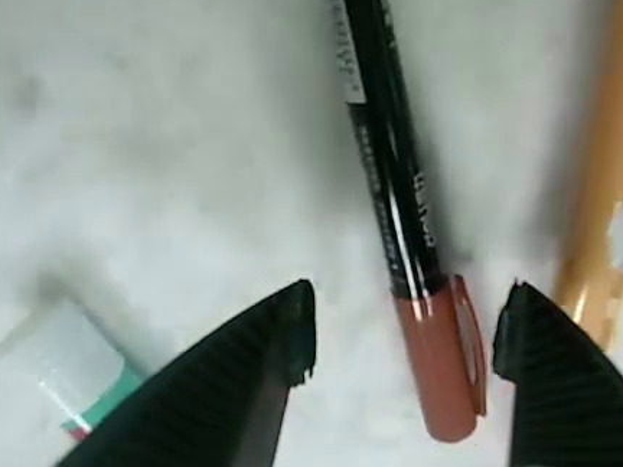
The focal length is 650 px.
Q1. What distance separates the spot at pixel (219, 61) from the camera?
A1. 12.8 cm

Q2. Report the depth value at the black pen near (365, 113).
A2. 12.2 cm

Q3. So is the spot at pixel (535, 270) further from the camera than 30 cm, would you say? Reply YES or NO.
A3. NO

Q4. i need the depth for the spot at pixel (32, 163)
A4. 14.9 cm

Q5. Which has the lower depth value, the spot at pixel (186, 36) or the spot at pixel (105, 381)?
A5. the spot at pixel (186, 36)

Q6. I want to know how far the spot at pixel (591, 7) is from the camera.
A6. 11.0 cm

Q7. Give an estimate of the distance between the spot at pixel (535, 270) and the black pen near (365, 113).
A7. 5.0 cm

Q8. i need the depth for the spot at pixel (313, 172)
A8. 13.5 cm

